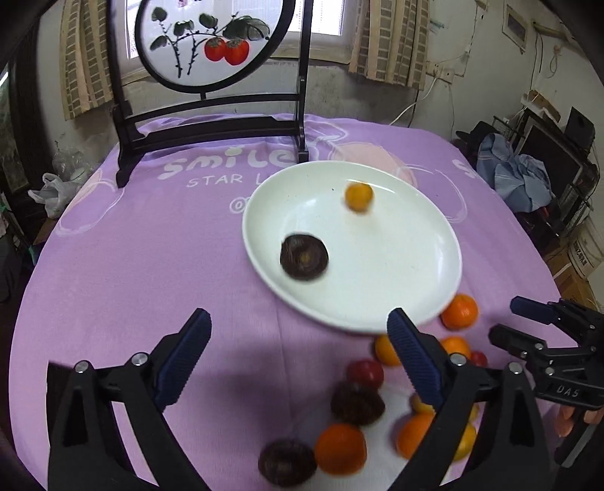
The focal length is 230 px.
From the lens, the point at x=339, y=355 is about 184 millimeters away.
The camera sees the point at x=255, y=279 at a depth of 226 millimeters.
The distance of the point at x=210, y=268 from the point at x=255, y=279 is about 50 millimeters.
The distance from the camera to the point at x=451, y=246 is 239 millimeters.
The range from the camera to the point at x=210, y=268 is 230 millimeters.
